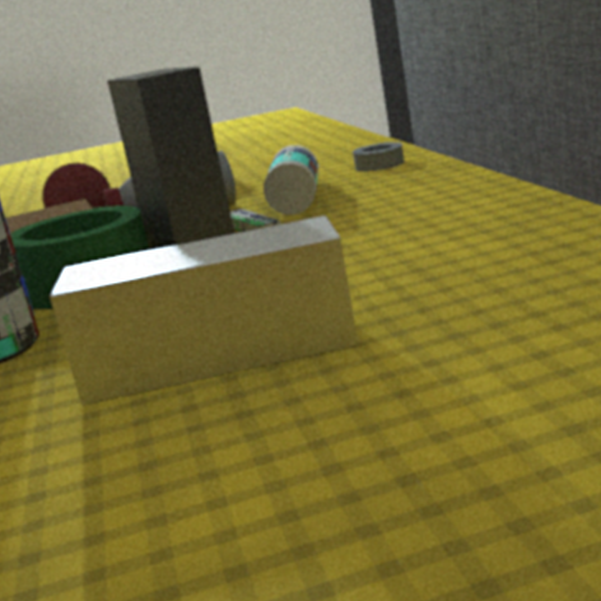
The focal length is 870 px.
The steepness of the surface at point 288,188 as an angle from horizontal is 90 deg.
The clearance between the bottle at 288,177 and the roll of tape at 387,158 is 1.8 inches.
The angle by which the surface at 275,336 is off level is 90 deg.
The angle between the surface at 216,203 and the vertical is 0 deg.
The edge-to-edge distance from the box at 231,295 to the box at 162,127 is 6.1 inches.
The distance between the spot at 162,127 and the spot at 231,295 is 8.7 inches.
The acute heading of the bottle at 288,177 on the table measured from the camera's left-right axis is 87 deg.
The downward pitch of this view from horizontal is 19 deg.
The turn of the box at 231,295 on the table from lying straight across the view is 7 deg.
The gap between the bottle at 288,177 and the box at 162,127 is 3.1 inches.
